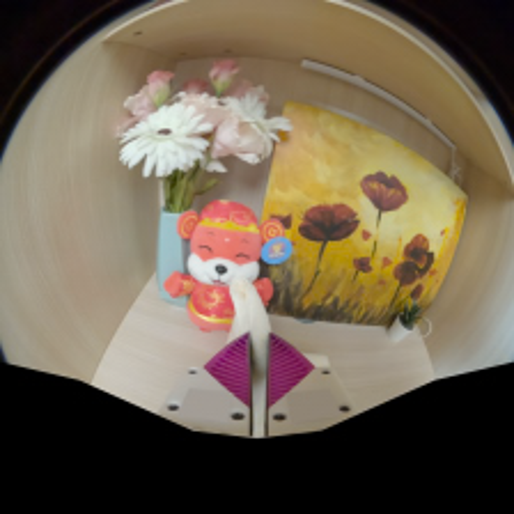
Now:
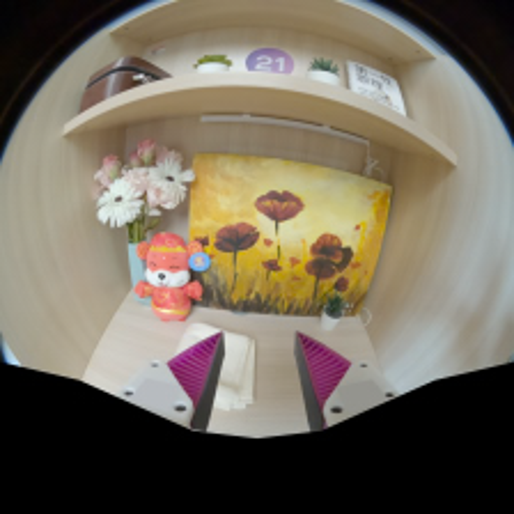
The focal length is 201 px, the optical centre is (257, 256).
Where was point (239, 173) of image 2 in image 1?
[346, 139]
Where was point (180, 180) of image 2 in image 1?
[268, 126]
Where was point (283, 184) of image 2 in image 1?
[392, 167]
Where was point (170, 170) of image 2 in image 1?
[253, 112]
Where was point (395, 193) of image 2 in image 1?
[469, 205]
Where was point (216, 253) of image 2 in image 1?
[299, 241]
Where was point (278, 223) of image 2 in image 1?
[381, 213]
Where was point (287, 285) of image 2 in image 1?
[371, 290]
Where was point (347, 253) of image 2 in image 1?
[430, 258]
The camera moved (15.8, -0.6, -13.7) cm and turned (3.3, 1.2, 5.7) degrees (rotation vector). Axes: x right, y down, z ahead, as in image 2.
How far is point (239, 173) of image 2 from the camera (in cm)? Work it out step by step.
Same point in image 1: (346, 139)
Lens distortion: too large to triangulate
Estimated depth ≈ 41.2 cm
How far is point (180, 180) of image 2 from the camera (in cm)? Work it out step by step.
Same point in image 1: (268, 126)
Lens distortion: too large to triangulate
Estimated depth ≈ 38.6 cm
